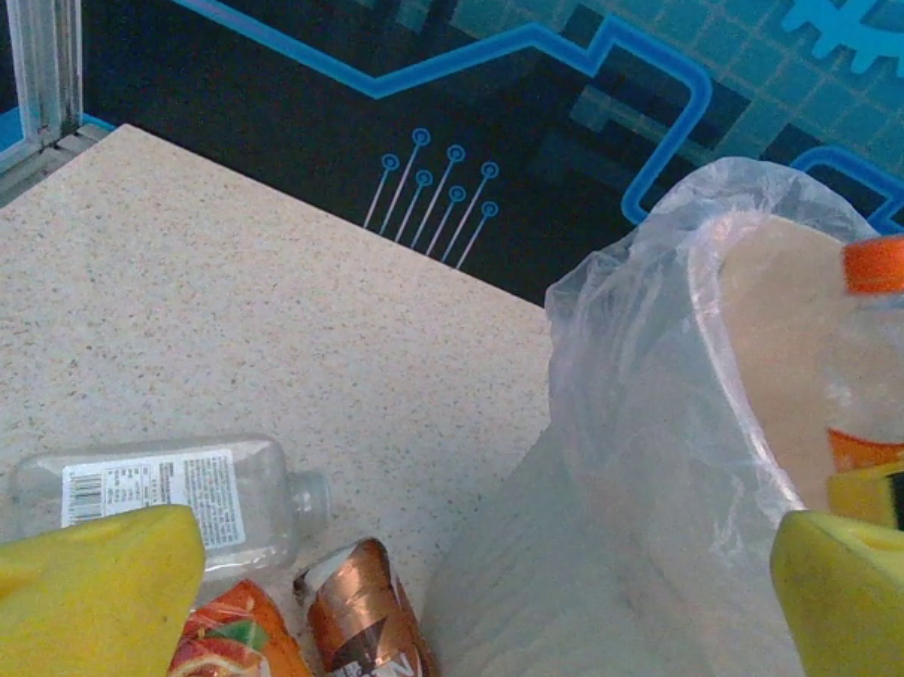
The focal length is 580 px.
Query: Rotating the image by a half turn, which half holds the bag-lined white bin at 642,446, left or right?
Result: left
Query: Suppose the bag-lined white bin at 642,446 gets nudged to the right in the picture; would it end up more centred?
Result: no
